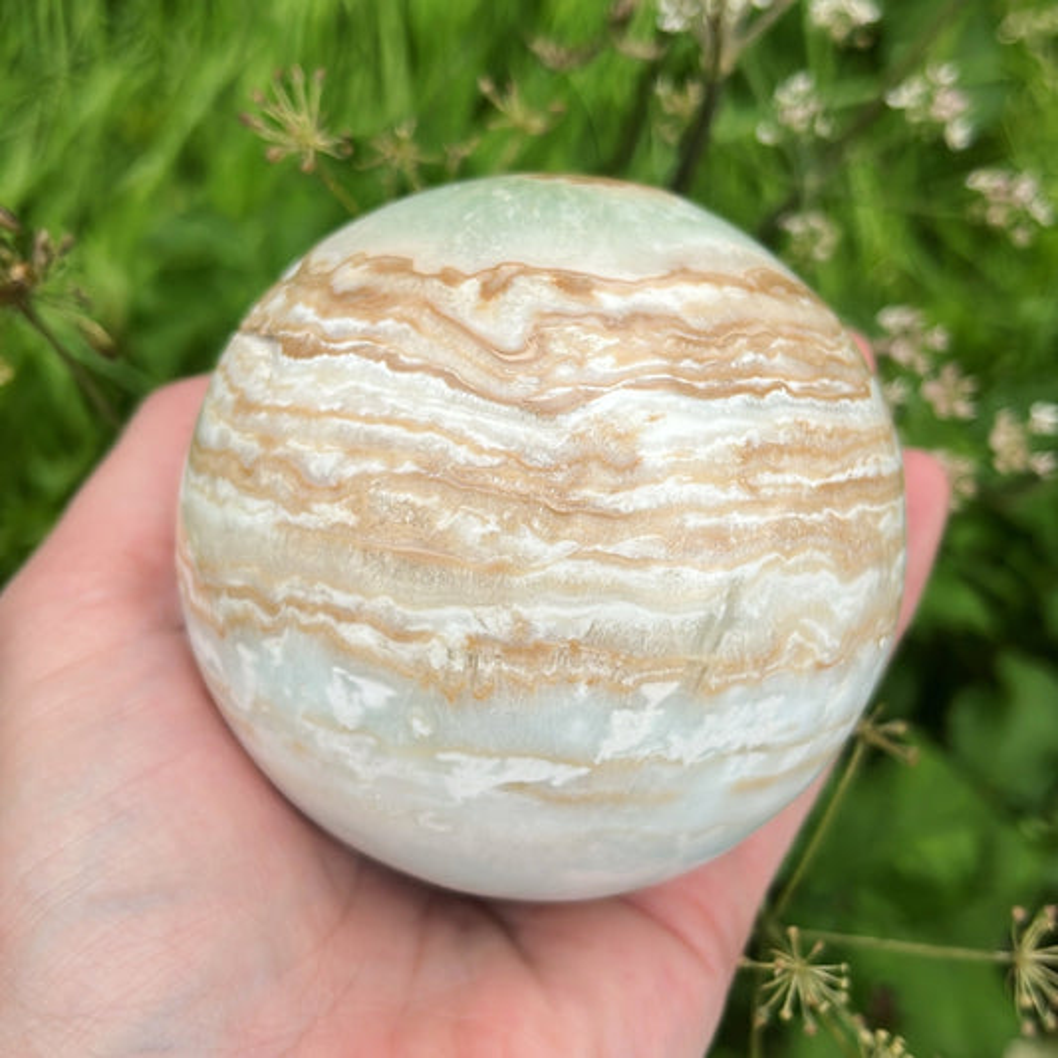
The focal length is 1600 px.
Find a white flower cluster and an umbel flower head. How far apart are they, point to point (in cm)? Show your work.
White flower cluster: pixel (935, 104), depth ≈ 32.1 cm
Umbel flower head: pixel (294, 120), depth ≈ 27.1 cm
Offset across the image ≈ 12.2 cm
Depth offset = 32.1 - 27.1 = 5.0 cm
Straight-line distance = √(offset across the image² + depth offset²) = √(12.2² + 5.0²) = 13.2 cm
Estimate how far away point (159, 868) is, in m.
0.260
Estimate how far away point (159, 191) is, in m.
0.375
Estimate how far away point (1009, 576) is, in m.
0.375
